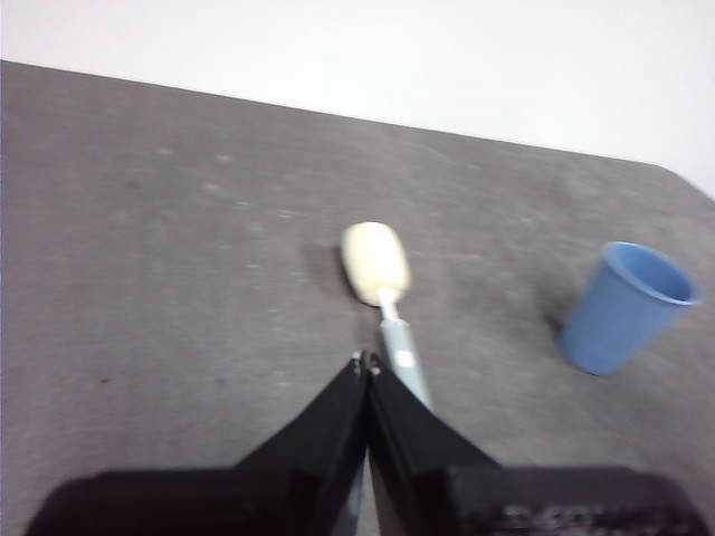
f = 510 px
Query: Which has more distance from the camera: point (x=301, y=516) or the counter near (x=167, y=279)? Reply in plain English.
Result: Between the counter near (x=167, y=279) and point (x=301, y=516), the more distant from the lens is the counter near (x=167, y=279).
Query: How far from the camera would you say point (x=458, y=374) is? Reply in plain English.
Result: Measured from the camera, point (x=458, y=374) is 43.0cm away.
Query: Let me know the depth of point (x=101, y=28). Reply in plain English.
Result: Looking through the camera, point (x=101, y=28) is about 64.3cm away.
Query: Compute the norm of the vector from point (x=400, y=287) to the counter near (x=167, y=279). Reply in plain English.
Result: Between point (x=400, y=287) and the counter near (x=167, y=279), the distance is 19.6cm.
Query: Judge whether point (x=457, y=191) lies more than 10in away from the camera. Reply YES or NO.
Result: YES
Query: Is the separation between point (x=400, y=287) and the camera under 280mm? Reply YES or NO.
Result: NO
